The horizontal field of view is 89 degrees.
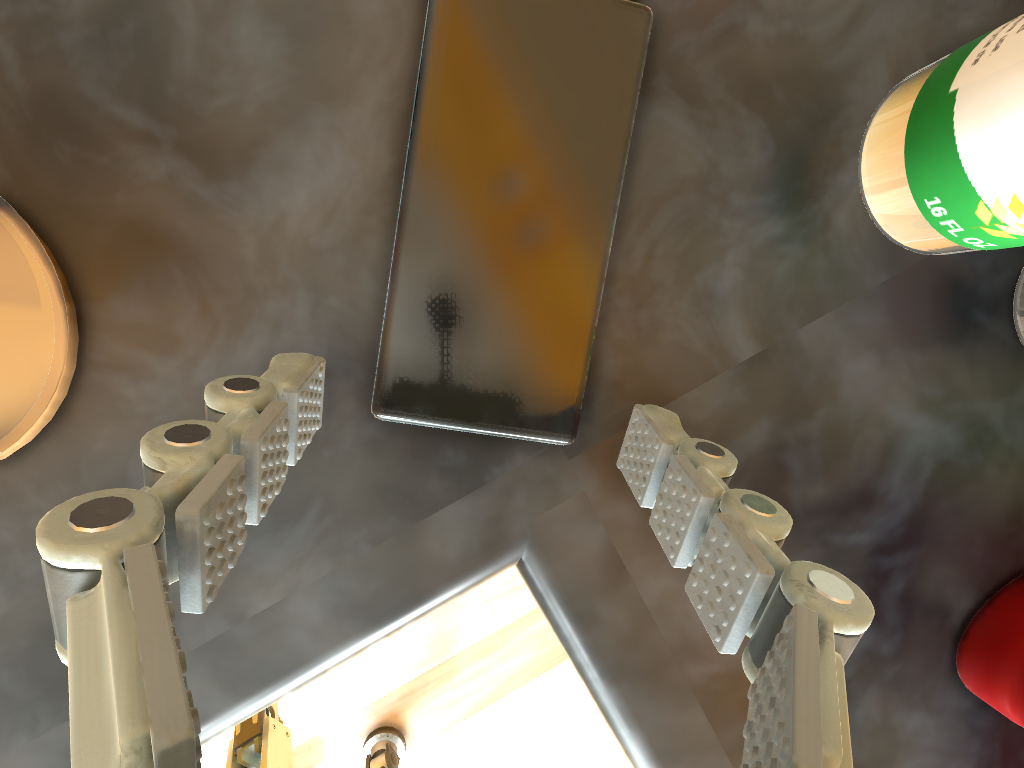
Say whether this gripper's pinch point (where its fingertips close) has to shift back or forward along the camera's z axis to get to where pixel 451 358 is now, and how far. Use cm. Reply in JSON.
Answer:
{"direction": "forward", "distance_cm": 2.1}

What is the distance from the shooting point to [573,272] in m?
0.172

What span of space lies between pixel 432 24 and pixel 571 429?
0.134 m

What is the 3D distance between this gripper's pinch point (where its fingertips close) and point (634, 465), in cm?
4.7

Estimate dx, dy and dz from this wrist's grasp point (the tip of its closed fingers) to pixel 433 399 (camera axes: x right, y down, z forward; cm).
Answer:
(-1.7, -0.8, 2.2)

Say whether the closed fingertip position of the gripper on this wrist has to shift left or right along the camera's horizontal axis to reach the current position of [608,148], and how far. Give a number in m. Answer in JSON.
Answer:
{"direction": "right", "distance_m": 0.040}

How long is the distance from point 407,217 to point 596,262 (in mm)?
63

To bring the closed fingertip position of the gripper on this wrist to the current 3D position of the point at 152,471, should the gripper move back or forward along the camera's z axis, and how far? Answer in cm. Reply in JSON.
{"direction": "back", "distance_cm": 5.6}

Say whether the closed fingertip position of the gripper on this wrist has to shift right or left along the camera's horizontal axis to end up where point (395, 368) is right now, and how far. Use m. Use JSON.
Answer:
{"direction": "left", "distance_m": 0.029}

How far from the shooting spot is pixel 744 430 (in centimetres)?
19.7

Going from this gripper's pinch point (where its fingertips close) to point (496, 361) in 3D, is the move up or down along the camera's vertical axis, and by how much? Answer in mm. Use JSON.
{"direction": "up", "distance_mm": 21}

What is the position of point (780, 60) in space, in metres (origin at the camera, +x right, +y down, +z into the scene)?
(0.093, -0.112, 0.181)

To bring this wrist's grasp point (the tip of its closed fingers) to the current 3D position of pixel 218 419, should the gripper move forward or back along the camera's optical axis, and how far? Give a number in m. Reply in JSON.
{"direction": "back", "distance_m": 0.033}

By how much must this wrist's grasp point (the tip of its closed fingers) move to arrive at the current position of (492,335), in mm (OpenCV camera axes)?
(2, -29, 22)

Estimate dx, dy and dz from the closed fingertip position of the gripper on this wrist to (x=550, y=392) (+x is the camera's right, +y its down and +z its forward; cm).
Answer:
(2.2, -1.0, 2.7)

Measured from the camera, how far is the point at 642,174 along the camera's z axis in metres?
0.180

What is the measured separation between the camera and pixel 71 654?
6.4 centimetres

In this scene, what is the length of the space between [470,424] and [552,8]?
133 millimetres

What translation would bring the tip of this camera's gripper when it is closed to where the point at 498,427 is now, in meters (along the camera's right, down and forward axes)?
(0.004, 0.001, 0.026)

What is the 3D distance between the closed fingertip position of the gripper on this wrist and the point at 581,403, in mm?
45
